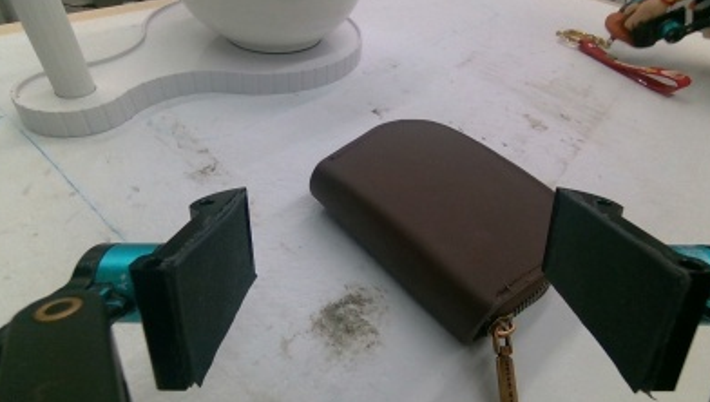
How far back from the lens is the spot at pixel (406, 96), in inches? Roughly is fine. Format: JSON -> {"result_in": 12}
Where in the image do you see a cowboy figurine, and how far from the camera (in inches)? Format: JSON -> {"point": null, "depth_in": null}
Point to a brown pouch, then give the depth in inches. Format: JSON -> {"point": [437, 216], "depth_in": 7}
